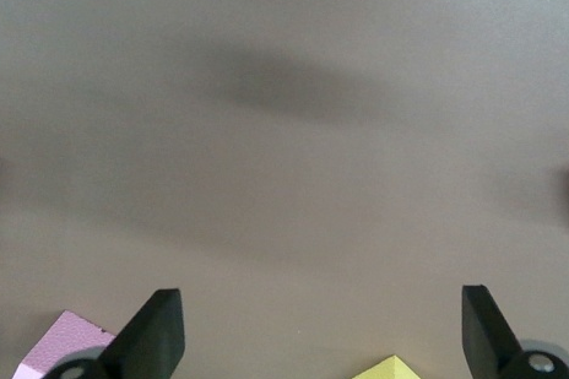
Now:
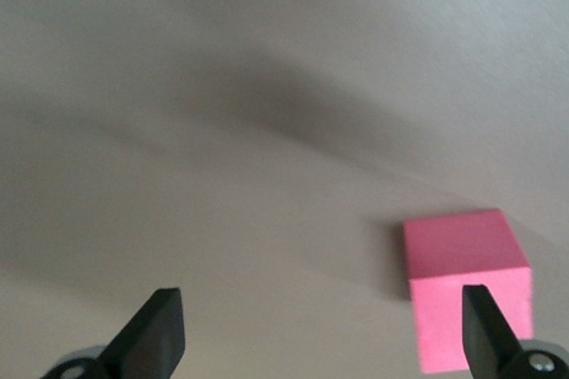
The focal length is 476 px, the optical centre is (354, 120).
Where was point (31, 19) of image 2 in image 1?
[275, 64]
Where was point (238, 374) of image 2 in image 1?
[455, 313]
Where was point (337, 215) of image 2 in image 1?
[526, 172]
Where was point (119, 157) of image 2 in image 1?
[349, 156]
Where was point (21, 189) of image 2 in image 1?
[276, 194]
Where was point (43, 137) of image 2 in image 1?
[290, 152]
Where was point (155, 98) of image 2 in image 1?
[373, 106]
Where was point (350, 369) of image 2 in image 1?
[547, 296]
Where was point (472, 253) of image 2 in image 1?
out of view
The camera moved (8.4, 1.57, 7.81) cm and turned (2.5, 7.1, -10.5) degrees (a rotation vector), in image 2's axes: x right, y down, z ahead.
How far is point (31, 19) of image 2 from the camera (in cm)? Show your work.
Match in image 1: (275, 64)
Lens distortion: small
Corrected for the turn = (275, 64) rotated by (-2.5, -7.1, 10.5) degrees = (224, 64)
Parallax in x = 224 − 31 = 193 px
Pixels from centre = 224 − 354 = -130 px
Depth = (focal length × move right − pixels from centre × move ahead) ÷ parallax = (476 × 8.4 − (-130) × 7.81) ÷ 193 = (3998.4 − (-1015.3)) ÷ 193 = 5013.7 ÷ 193 = 26.0 cm
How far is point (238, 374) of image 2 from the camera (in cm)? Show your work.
Match in image 1: (455, 313)
Lens distortion: small
Corrected for the turn = (455, 313) rotated by (-2.5, -7.1, 10.5) degrees = (358, 345)
Parallax in x = 358 − 238 = 120 px
Pixels from centre = 358 − 354 = 4 px
Depth = (focal length × move right − pixels from centre × move ahead) ÷ parallax = (476 × 8.4 − 4 × 7.81) ÷ 120 = (3998.4 − 31.24) ÷ 120 = 3967.16 ÷ 120 = 33.1 cm
